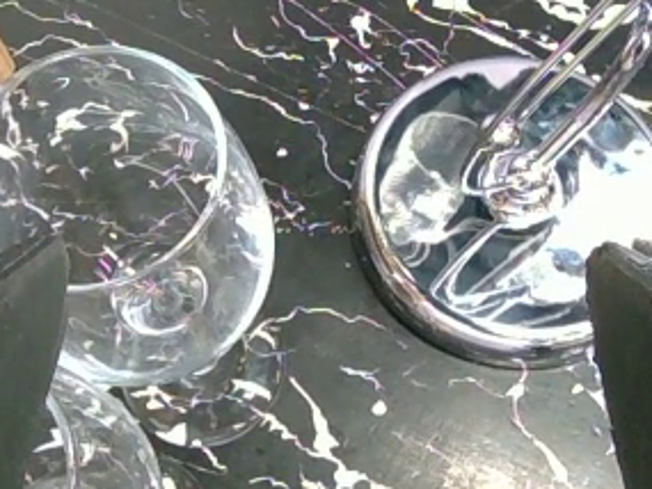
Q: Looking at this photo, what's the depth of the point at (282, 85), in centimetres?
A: 43.4 cm
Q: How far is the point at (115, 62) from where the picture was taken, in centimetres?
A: 21.2 cm
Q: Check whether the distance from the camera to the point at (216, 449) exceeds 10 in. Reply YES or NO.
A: YES
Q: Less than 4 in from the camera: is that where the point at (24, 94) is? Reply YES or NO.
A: NO
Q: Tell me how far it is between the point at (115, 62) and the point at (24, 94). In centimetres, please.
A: 2.3 cm
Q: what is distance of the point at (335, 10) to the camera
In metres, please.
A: 0.450 m
